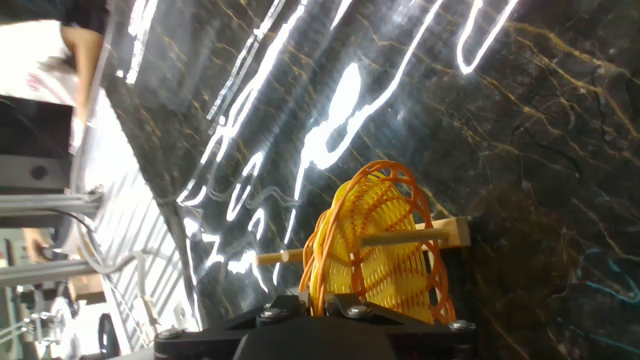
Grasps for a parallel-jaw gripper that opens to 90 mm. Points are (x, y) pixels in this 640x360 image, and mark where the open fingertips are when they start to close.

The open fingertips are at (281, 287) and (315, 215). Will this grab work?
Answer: Yes

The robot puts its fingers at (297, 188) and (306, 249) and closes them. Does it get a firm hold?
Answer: No

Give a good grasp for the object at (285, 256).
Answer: [[296, 236], [301, 272]]

